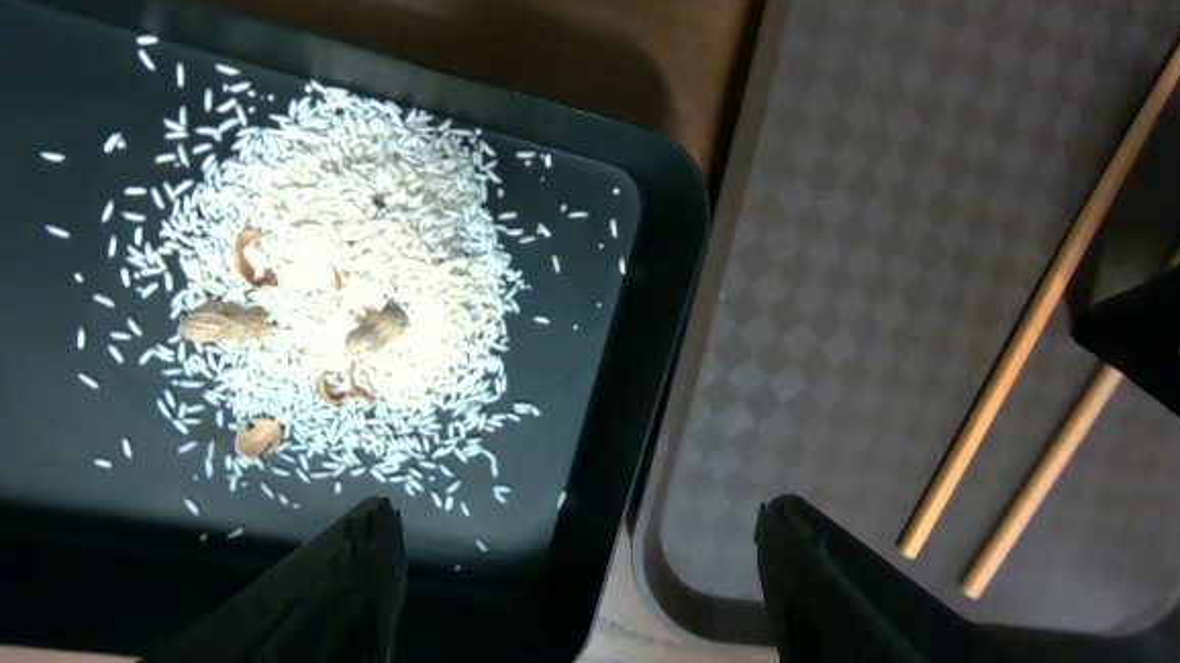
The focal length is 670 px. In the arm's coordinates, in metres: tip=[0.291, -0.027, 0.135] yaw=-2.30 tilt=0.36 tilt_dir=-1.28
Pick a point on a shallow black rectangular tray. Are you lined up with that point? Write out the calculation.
Shallow black rectangular tray: at (66, 564)
Where the gripper would land: (497, 333)
Error right in the image ≈ -0.141 m
Error up in the image ≈ -0.072 m
Image right, in the arm's axes = (cos(yaw), sin(yaw)) = (cos(-2.30), sin(-2.30)) = (-0.666, -0.746)
Image up, in the arm's axes = (-sin(yaw), cos(yaw)) = (0.746, -0.666)
Move = error right · image right + error up · image up = -0.141 · (-0.666, -0.746) + (-0.072) · (0.746, -0.666) = (0.040, 0.153) m
Target = tip + move = (0.291, -0.027) + (0.040, 0.153) = (0.331, 0.126) m
Distance to move = √(0.040² + 0.153²) = 0.158 m
Lined up (within 0.02 m)? 0.158 ≥ 0.02, so no
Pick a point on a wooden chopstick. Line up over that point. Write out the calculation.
Wooden chopstick: at (1076, 241)
Where the gripper would land: (497, 333)
Error right in the image ≈ 0.235 m
Error up in the image ≈ 0.030 m
Image right, in the arm's axes = (cos(yaw), sin(yaw)) = (cos(-2.30), sin(-2.30)) = (-0.666, -0.746)
Image up, in the arm's axes = (-sin(yaw), cos(yaw)) = (0.746, -0.666)
Move = error right · image right + error up · image up = 0.235 · (-0.666, -0.746) + 0.030 · (0.746, -0.666) = (-0.134, -0.195) m
Target = tip + move = (0.291, -0.027) + (-0.134, -0.195) = (0.157, -0.222) m
Distance to move = √((-0.134)² + (-0.195)²) = 0.237 m
Already lined up (within 0.02 m)? 0.237 ≥ 0.02, so no
